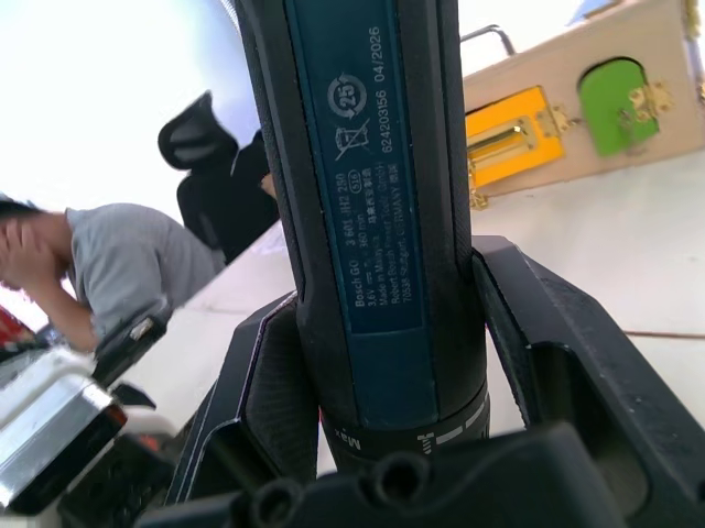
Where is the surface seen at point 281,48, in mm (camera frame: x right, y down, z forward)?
(-10, -29, 59)

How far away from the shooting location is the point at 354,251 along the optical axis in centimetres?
6.6

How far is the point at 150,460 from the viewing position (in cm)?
14.5

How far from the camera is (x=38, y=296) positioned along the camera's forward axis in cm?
87.1

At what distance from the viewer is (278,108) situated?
6.2 centimetres

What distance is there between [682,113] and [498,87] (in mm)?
138

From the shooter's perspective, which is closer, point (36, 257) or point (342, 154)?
point (342, 154)

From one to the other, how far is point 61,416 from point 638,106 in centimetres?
39.8

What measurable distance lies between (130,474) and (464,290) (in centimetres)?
13.5

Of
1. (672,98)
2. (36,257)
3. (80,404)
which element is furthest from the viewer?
(36,257)

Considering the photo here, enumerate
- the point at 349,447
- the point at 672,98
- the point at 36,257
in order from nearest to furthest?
the point at 349,447 < the point at 672,98 < the point at 36,257

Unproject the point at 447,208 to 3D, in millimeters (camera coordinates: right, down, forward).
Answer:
(14, -8, 66)

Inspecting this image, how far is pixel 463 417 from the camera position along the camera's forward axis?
0.081 m

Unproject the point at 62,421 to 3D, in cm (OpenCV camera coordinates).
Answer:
(-8.0, 4.4, 11.9)

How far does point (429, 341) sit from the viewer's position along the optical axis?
0.072 metres

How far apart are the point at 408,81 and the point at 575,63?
0.349 m

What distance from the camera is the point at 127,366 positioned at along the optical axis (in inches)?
6.07

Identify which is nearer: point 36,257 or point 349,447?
point 349,447

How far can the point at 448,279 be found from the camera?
0.070 m

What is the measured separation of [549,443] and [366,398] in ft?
0.121

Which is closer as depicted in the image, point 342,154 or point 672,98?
point 342,154

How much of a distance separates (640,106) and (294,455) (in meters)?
0.377

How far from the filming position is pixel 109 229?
0.889 m
